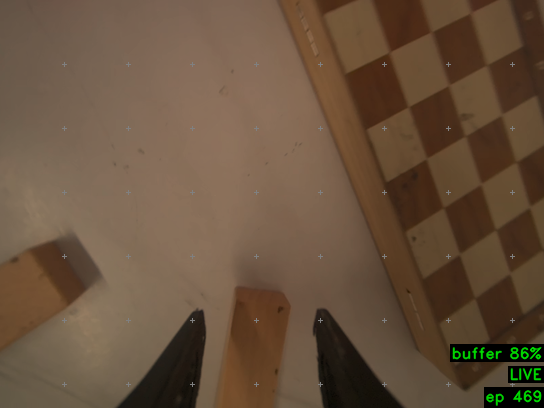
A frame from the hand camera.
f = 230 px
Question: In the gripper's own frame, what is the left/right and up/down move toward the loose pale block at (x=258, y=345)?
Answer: 1 mm left and 20 mm down.

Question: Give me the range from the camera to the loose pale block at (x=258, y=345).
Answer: 108 mm.

